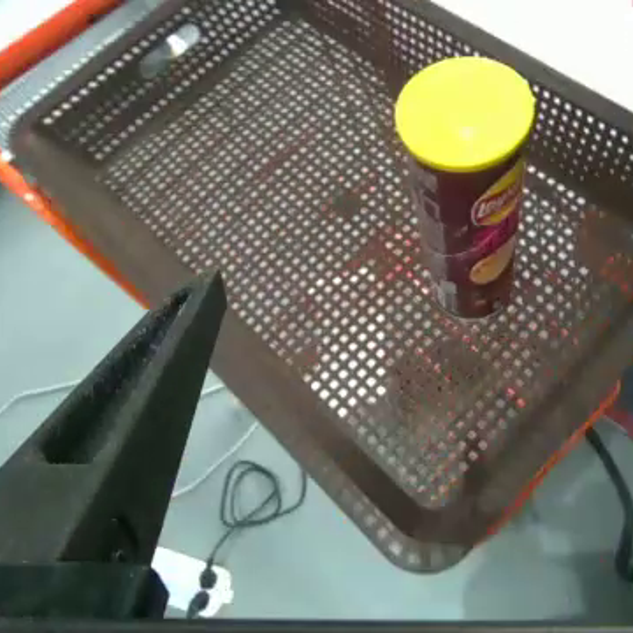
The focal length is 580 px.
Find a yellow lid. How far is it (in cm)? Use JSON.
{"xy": [466, 99], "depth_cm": 29.7}
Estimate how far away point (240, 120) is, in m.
0.539
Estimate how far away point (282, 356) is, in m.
0.472
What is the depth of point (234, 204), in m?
0.518
